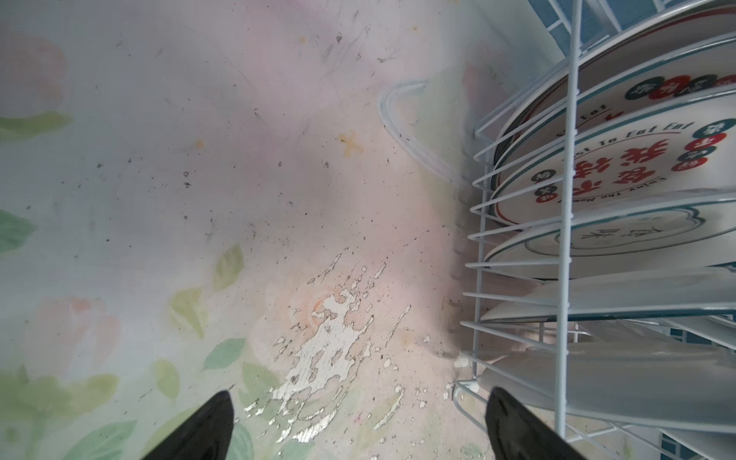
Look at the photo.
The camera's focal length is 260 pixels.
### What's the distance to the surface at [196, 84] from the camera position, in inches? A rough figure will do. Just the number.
7

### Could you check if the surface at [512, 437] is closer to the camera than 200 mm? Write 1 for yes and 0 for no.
1

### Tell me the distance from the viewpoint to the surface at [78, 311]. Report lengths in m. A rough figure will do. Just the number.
0.14

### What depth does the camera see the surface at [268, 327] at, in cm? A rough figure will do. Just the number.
19

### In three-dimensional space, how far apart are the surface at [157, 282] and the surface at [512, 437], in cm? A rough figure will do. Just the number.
19

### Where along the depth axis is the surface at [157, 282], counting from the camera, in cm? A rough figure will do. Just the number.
16

